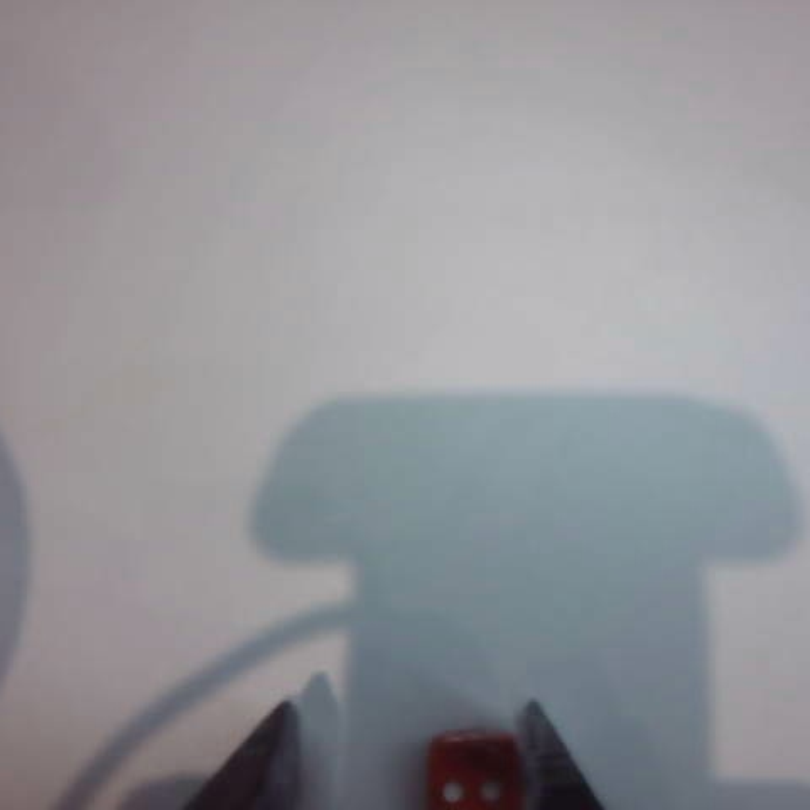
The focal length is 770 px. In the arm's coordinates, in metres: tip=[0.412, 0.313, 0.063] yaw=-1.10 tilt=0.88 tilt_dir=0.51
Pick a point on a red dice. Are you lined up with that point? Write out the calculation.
Red dice: at (473, 768)
Where the gripper would land if lowered straight down: (429, 695)
Gap right in the image ≈ 0.007 m
Gap up in the image ≈ -0.009 m
Image right, in the arm's axes = (cos(yaw), sin(yaw)) = (cos(-1.10), sin(-1.10)) = (0.454, -0.891)
Image up, in the arm's axes = (-sin(yaw), cos(yaw)) = (0.891, 0.454)
Move = gap right × image right + gap up × image up = 0.007 × (0.454, -0.891) + (-0.009) × (0.891, 0.454) = (-0.005, -0.010) m
New position = tip + move = (0.412, 0.313) + (-0.005, -0.010) = (0.407, 0.303) m
Distance to move = √((-0.005)² + (-0.010)²) = 0.011 m
Lined up (within 0.02 m)? 0.011 < 0.02, so yes
